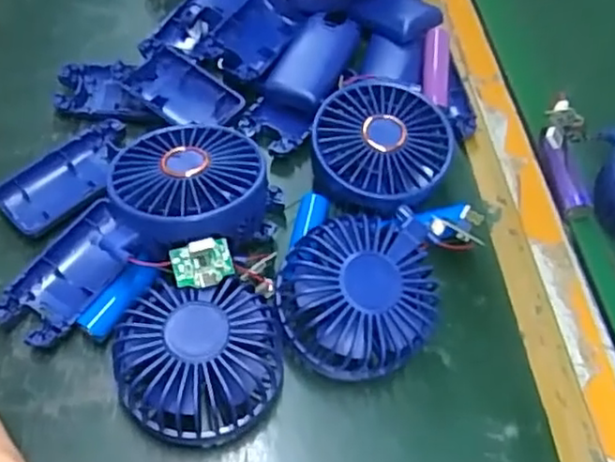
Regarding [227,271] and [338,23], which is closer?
[227,271]

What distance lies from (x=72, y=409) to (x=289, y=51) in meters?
0.282

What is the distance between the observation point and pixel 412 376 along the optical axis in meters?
0.369

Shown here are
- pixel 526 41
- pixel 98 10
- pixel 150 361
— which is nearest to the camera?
pixel 150 361

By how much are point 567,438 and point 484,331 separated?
0.071 metres

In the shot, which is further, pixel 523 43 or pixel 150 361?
pixel 523 43

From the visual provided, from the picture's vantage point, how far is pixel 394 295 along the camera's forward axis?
1.136 ft

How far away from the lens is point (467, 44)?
52.9 cm

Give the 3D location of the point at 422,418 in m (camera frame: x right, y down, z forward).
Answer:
(0.062, 0.101, 0.357)

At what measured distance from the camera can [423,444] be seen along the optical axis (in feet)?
1.144

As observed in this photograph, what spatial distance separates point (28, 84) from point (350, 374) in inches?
12.05

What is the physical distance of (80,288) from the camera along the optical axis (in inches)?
15.07

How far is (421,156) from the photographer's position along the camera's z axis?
1.356 feet

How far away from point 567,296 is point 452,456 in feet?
0.420

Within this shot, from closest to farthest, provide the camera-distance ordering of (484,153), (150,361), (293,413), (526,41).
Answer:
(150,361) → (293,413) → (484,153) → (526,41)

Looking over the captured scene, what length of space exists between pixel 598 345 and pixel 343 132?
0.196m

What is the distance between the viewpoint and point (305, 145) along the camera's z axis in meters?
0.456

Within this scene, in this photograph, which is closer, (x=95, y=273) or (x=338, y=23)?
(x=95, y=273)

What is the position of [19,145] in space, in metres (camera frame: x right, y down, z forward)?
(-0.194, -0.058, 0.441)

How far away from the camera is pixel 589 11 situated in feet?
3.129

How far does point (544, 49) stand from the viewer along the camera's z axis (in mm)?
1031

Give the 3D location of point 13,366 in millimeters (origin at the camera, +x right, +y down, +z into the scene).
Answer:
(-160, 74, 357)

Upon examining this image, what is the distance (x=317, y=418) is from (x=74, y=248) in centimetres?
17.2
